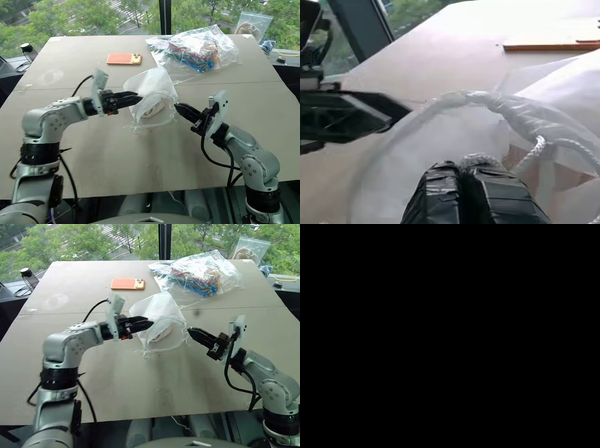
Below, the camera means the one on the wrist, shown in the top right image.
**Question:** Camera-to-point column 517, row 36 range?
**Answer:** roughly 21.0 inches

**Question:** How far does the camera sit from point column 452, row 174?
**Answer:** roughly 3.4 inches

**Question:** I'm trying to tell which is farther from the camera, point column 335, row 99 or point column 484, row 172.
**Answer:** point column 335, row 99

**Question:** What distance separates point column 452, row 174 from point column 484, row 172?
**Answer:** roughly 0.3 inches

**Question:** Length of the straight line joining point column 335, row 99 and point column 517, row 36?
**Answer:** roughly 14.0 inches

**Question:** Checking: how far is point column 484, row 56 from my camera right now?
**Answer:** roughly 21.4 inches

